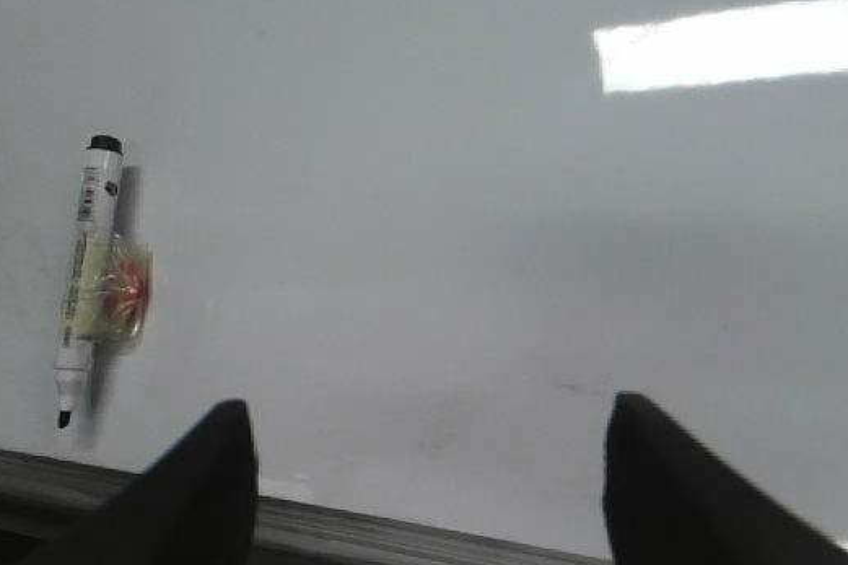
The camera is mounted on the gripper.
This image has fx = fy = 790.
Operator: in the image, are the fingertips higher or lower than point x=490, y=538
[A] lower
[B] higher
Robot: B
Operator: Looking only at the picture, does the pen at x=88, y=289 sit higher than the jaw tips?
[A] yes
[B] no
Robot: A
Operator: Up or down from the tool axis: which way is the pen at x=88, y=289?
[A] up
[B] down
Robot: B
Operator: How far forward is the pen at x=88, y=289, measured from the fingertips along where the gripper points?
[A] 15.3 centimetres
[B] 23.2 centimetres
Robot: B
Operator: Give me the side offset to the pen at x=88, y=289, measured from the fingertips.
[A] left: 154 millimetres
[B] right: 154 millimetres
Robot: A
